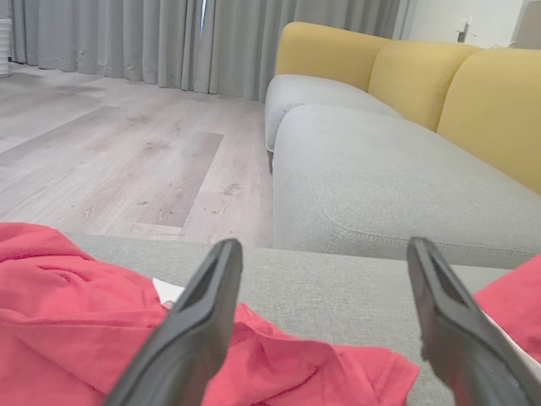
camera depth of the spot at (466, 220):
0.64 m.
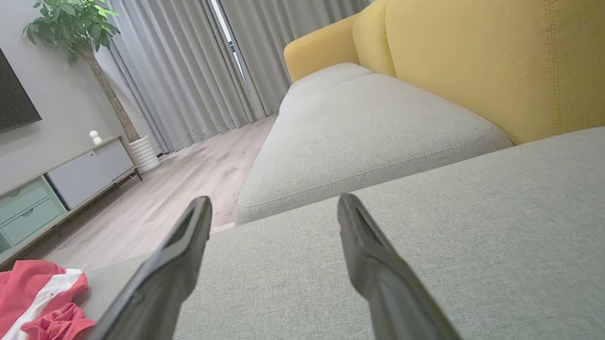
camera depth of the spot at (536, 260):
0.24 m.
